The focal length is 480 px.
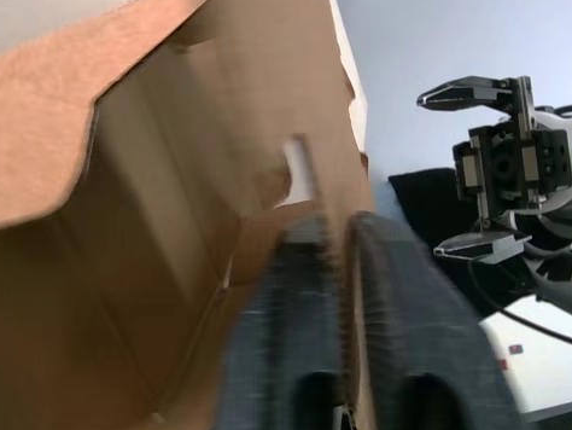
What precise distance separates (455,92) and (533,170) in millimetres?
62

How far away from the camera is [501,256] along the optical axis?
305 mm

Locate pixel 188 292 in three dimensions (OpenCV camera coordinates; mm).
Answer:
(-38, 30, 189)

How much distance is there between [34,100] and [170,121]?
0.344ft

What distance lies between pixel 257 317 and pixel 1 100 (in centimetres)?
6.5

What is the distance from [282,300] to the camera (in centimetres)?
6.8

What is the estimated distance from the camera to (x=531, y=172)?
26.3 centimetres

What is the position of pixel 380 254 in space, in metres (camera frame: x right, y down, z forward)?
(0.015, 0.006, 0.074)

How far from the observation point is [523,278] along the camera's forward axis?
16.19 inches

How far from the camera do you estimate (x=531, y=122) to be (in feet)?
0.870

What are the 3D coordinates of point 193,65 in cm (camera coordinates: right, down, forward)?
(-4.0, -6.5, 20.6)

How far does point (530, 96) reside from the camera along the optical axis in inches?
10.26

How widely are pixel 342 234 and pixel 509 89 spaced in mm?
225

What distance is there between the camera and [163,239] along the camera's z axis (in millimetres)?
177

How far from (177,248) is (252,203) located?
7.4cm

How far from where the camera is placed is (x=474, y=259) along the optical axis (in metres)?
0.298

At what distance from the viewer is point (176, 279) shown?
0.181 m
